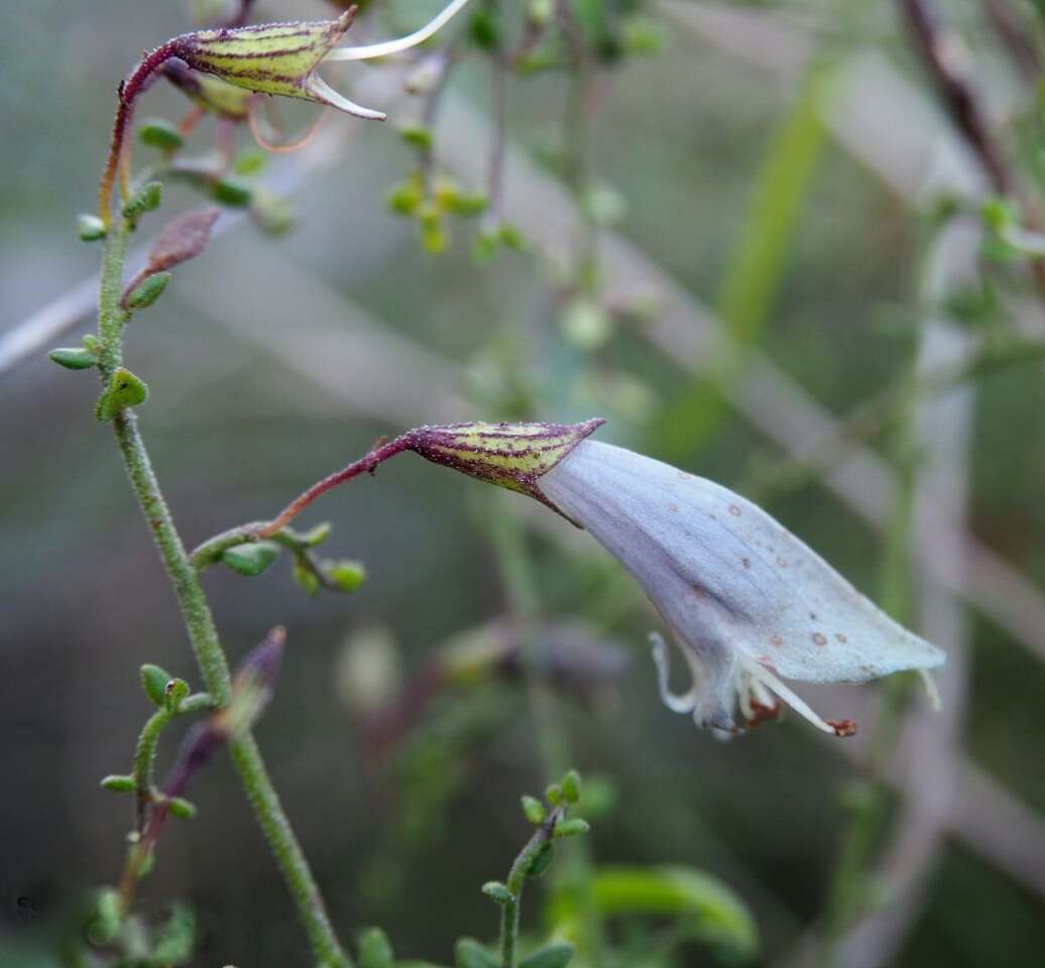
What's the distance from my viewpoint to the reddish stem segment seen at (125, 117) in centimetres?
8.8

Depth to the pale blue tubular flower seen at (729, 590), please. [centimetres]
9.3

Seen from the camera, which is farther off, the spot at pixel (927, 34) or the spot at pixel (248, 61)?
spot at pixel (927, 34)

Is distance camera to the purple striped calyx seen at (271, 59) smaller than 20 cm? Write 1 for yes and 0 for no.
1

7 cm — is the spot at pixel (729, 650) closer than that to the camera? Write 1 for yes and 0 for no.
0

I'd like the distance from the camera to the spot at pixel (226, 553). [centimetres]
8.8

